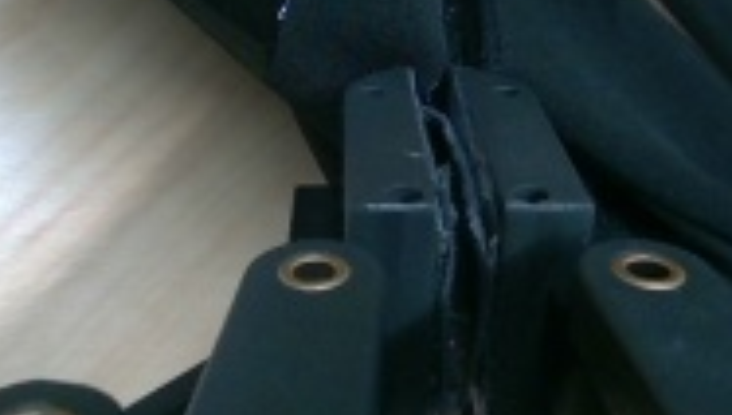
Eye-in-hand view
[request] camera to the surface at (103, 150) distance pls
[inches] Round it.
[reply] Close to 5 inches.
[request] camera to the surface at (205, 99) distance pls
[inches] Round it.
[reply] Close to 5 inches.
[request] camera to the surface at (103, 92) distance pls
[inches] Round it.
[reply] Close to 5 inches.
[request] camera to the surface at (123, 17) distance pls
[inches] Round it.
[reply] Close to 5 inches.
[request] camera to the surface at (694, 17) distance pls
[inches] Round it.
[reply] Close to 7 inches.
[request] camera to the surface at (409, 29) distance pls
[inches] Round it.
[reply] Close to 4 inches.
